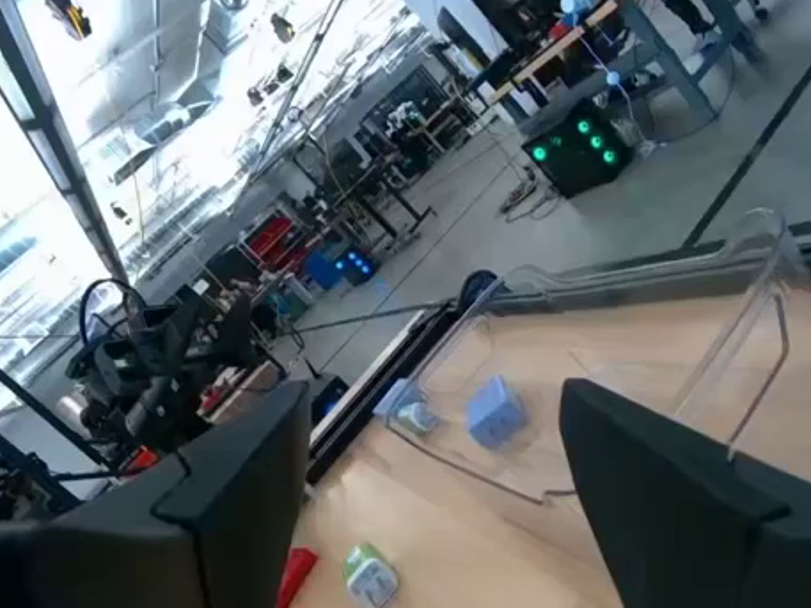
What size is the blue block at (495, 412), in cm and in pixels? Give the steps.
Physical size ≈ 5.4 cm
Edges: (471, 435), (516, 395)
Size in pixels = √((516 − 471)² + (435 − 395)²) = 60 px
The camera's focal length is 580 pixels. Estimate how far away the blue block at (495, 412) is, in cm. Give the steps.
Depth = focal length × physical size / size in pixels = 580 × 5.4 / 60 = 52.2 cm
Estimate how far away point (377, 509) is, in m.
0.57
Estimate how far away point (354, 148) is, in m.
5.05
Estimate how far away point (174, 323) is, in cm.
57.7
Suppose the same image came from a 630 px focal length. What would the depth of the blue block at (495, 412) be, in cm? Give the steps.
Depth = focal length × physical size / size in pixels = 630 × 5.4 / 60 = 56.7 cm
